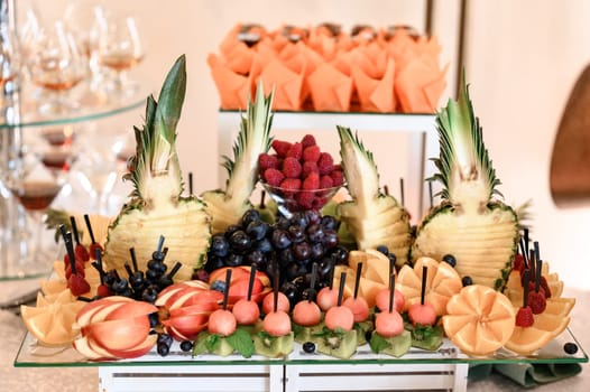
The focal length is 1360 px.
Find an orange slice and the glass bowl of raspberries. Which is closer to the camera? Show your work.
Orange slice: at (479, 319), depth ~ 141.1 cm
Glass bowl of raspberries: at (300, 175), depth ~ 157.7 cm
Comparison: 141.1 < 157.7
Closer to the camera: orange slice
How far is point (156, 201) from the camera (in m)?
1.478
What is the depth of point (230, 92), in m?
1.963
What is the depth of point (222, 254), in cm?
151.2
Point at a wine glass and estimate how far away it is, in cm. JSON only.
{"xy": [34, 199], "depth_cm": 197.7}
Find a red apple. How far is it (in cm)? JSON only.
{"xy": [119, 333], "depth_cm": 136.8}
